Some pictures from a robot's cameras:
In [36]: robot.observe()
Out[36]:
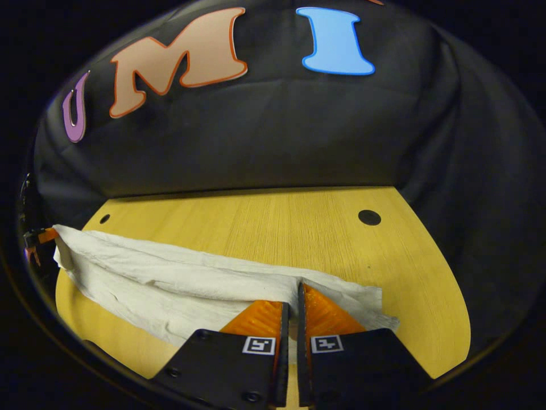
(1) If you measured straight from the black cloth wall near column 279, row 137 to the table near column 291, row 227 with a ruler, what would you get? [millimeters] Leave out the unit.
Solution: 230
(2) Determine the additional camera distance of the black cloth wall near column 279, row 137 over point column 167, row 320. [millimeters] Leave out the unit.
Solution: 227
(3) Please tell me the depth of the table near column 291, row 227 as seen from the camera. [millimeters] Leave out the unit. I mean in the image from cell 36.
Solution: 378
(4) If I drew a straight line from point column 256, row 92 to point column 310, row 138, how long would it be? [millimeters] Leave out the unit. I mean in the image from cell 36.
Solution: 173
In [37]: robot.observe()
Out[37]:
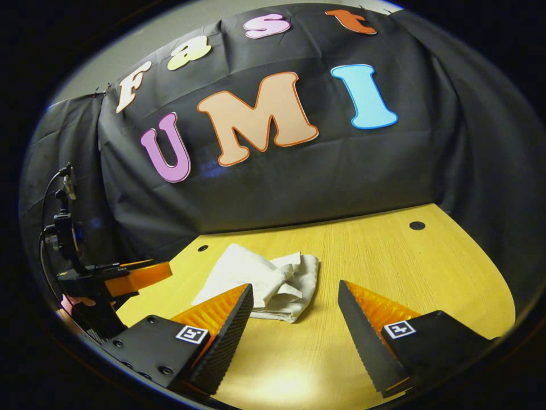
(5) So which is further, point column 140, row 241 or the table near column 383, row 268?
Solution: point column 140, row 241
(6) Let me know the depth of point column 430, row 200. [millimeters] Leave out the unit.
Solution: 508
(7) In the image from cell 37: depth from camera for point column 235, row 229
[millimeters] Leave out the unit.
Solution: 825
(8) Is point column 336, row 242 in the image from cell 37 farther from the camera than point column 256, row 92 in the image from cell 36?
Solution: yep
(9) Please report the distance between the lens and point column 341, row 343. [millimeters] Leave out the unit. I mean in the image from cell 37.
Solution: 218
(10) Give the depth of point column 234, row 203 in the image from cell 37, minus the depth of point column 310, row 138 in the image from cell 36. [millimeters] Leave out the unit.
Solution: 334
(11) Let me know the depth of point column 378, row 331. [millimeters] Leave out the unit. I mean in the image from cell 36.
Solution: 60
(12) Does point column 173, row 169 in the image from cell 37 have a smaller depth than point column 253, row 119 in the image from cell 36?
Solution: nope
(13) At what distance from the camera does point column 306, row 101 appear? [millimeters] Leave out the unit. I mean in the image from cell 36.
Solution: 331
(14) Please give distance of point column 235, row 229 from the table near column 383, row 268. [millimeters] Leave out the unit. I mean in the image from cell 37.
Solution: 641
